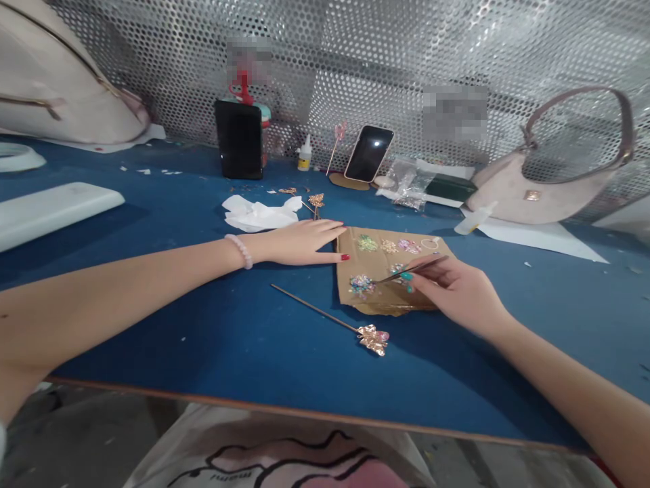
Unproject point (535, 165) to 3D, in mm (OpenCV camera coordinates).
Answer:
(504, -251, 508)

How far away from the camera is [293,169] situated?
1.732 ft

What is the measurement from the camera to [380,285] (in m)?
0.27

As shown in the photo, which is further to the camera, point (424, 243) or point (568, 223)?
point (568, 223)

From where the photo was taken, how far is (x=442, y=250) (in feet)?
1.18

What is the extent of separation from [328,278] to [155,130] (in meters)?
0.65

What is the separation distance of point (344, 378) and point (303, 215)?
0.30 m

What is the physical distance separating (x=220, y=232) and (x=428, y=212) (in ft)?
1.39

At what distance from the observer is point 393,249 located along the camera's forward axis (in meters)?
0.33

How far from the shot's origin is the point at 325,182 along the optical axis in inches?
19.68

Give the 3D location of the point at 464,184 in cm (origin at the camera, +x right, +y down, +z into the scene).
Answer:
(33.4, -19.0, 50.7)

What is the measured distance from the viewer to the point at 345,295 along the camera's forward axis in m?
0.25

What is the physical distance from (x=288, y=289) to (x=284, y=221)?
0.482 feet

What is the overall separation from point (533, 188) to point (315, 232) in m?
0.52

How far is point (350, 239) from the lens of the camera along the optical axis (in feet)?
1.09

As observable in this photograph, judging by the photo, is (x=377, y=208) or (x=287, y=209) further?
(x=377, y=208)

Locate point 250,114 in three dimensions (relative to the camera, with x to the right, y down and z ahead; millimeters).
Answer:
(-132, -305, 373)

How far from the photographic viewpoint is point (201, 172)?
0.43m

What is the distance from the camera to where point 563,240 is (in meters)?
0.50

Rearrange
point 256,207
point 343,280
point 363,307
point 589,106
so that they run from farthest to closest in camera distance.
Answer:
point 589,106
point 256,207
point 343,280
point 363,307

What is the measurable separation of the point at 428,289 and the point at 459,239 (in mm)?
257

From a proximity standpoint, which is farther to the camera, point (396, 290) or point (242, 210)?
point (242, 210)

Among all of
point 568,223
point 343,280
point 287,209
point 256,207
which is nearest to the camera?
point 343,280
